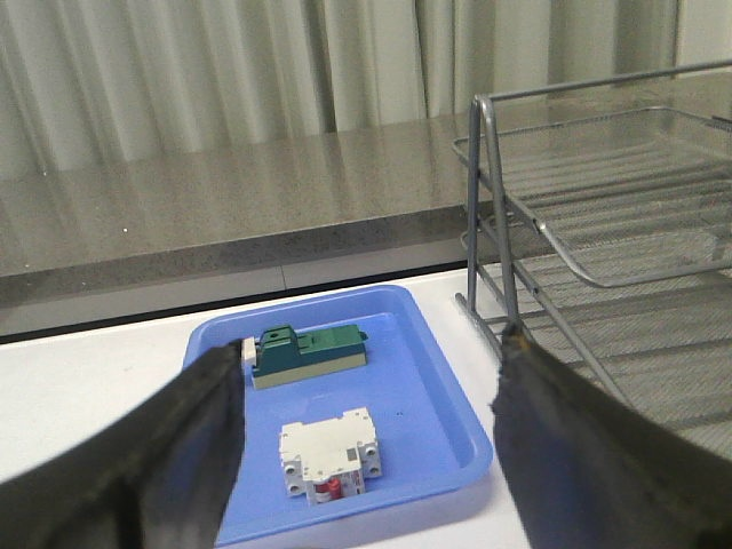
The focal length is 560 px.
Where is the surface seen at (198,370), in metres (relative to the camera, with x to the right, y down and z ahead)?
(-0.030, 0.022, 0.100)

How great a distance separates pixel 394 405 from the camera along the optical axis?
52.7cm

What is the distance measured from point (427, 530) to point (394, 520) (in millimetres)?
25

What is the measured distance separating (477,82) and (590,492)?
1.308m

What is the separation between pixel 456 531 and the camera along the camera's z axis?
1.311 feet

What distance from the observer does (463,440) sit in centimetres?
44.7

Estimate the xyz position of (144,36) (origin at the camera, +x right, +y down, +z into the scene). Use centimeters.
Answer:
(-47.4, -45.5, 120.6)

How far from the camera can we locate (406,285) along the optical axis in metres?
0.756

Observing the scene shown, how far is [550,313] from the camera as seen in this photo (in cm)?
40.4

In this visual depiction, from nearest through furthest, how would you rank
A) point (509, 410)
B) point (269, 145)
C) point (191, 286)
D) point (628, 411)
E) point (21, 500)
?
point (21, 500) < point (628, 411) < point (509, 410) < point (191, 286) < point (269, 145)

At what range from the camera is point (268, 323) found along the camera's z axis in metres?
0.671

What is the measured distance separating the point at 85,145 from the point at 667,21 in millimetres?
1338

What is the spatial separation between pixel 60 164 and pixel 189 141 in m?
0.290

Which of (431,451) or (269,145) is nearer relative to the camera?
(431,451)

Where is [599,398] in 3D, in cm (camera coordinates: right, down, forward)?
(3.6, 2.3, 8.6)

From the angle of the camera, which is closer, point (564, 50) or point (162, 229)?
point (162, 229)

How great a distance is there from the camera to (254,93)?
124.3cm

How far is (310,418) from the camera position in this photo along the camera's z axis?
52.9 centimetres

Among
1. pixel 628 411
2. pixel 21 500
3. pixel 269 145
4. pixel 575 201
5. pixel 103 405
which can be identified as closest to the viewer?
pixel 21 500

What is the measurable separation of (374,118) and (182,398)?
126.3 centimetres

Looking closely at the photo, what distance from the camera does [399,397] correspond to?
0.537 meters
